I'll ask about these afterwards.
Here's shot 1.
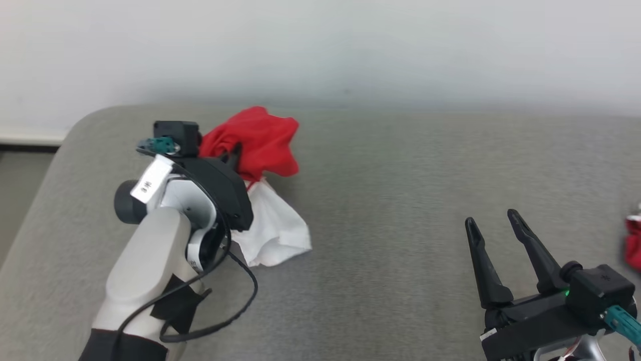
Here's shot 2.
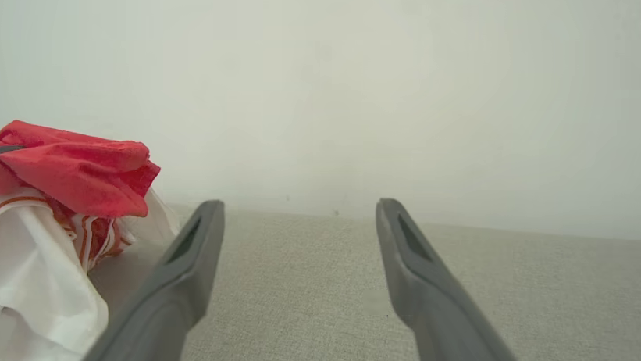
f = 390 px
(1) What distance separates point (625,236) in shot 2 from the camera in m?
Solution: about 0.531 meters
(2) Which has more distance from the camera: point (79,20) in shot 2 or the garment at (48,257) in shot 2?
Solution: point (79,20) in shot 2
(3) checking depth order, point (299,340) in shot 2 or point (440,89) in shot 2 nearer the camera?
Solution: point (299,340) in shot 2
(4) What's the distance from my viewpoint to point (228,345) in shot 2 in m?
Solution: about 0.299 meters
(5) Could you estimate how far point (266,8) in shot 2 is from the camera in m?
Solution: about 0.540 meters
